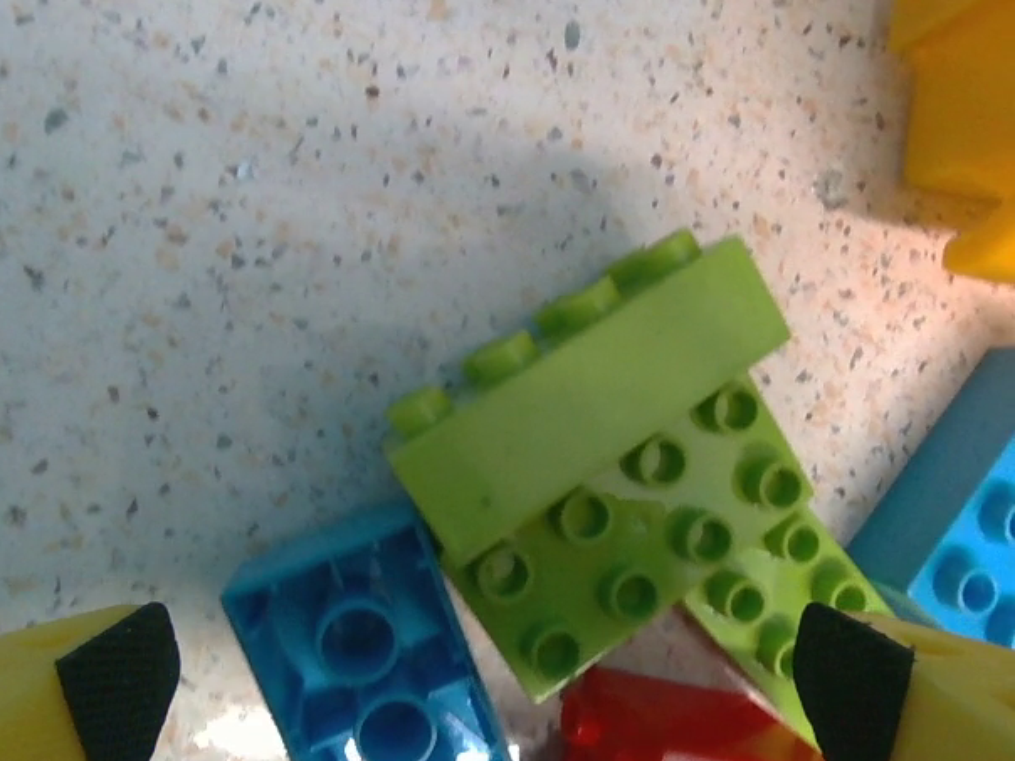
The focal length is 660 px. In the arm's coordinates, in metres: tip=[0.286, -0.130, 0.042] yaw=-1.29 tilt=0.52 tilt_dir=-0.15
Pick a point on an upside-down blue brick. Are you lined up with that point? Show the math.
Upside-down blue brick: at (368, 656)
Going straight down, the gripper lands at: (471, 619)
Offset right in the image ≈ -0.015 m
Offset up in the image ≈ -0.006 m
Image right, in the arm's axes = (cos(yaw), sin(yaw)) = (cos(-1.29), sin(-1.29)) = (0.277, -0.961)
Image up, in the arm's axes = (-sin(yaw), cos(yaw)) = (0.961, 0.277)
Move = offset right × image right + offset up × image up = -0.015 × (0.277, -0.961) + (-0.006) × (0.961, 0.277) = (-0.010, 0.013) m
New position = tip + move = (0.286, -0.130) + (-0.010, 0.013) = (0.276, -0.117) m
Distance to move = √((-0.010)² + 0.013²) = 0.016 m
Lined up (within 0.02 m)? 0.016 < 0.02, so yes
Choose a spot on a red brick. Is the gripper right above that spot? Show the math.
Red brick: at (662, 748)
Going straight down, the gripper lands at: (471, 619)
Offset right in the image ≈ 0.030 m
Offset up in the image ≈ -0.021 m
Image right, in the arm's axes = (cos(yaw), sin(yaw)) = (cos(-1.29), sin(-1.29)) = (0.277, -0.961)
Image up, in the arm's axes = (-sin(yaw), cos(yaw)) = (0.961, 0.277)
Move = offset right × image right + offset up × image up = 0.030 × (0.277, -0.961) + (-0.021) × (0.961, 0.277) = (-0.012, -0.035) m
New position = tip + move = (0.286, -0.130) + (-0.012, -0.035) = (0.274, -0.165) m
Distance to move = √((-0.012)² + (-0.035)²) = 0.037 m
Lined up (within 0.02 m)? 0.037 ≥ 0.02, so no
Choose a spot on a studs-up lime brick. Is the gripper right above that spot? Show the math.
Studs-up lime brick: at (662, 553)
Going straight down, the gripper lands at: (471, 619)
Offset right in the image ≈ 0.034 m
Offset up in the image ≈ 0.008 m
Image right, in the arm's axes = (cos(yaw), sin(yaw)) = (cos(-1.29), sin(-1.29)) = (0.277, -0.961)
Image up, in the arm's axes = (-sin(yaw), cos(yaw)) = (0.961, 0.277)
Move = offset right × image right + offset up × image up = 0.034 × (0.277, -0.961) + 0.008 × (0.961, 0.277) = (0.017, -0.030) m
New position = tip + move = (0.286, -0.130) + (0.017, -0.030) = (0.303, -0.160) m
Distance to move = √(0.017² + (-0.030)²) = 0.034 m
Lined up (within 0.02 m)? 0.034 ≥ 0.02, so no
